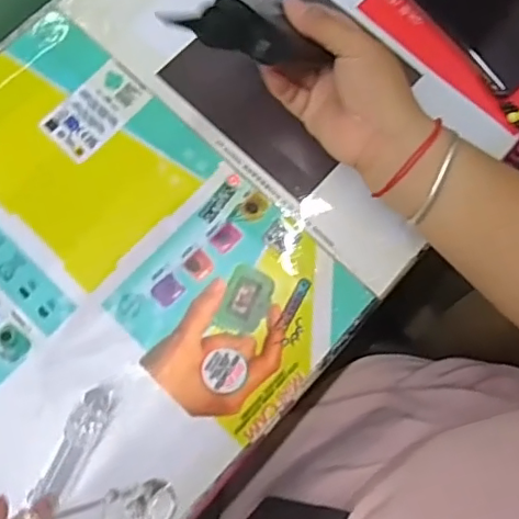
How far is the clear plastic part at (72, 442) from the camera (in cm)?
38.7
